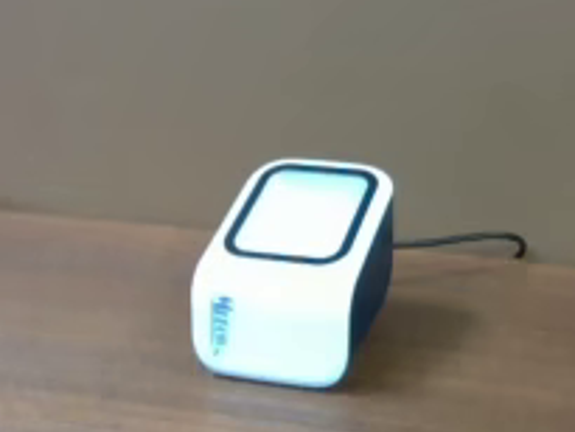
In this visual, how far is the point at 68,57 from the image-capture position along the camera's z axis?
713 millimetres

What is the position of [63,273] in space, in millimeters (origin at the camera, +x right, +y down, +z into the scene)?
(-147, 41, 651)

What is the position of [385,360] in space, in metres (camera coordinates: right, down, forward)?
(0.056, 0.081, 0.506)

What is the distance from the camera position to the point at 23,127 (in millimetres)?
753

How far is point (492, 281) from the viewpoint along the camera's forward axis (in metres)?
0.589

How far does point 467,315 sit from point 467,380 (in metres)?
0.073

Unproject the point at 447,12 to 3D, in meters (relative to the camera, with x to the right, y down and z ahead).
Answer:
(0.105, -0.130, 0.589)

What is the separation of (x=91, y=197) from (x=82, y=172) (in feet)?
0.067

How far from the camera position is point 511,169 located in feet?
1.994

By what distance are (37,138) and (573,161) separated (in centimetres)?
41.1

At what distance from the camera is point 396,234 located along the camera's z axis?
658mm

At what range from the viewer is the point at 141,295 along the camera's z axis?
607 mm

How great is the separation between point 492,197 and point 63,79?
33.1cm

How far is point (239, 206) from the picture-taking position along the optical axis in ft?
1.744

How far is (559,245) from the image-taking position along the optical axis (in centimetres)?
61.2

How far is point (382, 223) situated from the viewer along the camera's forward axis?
508mm
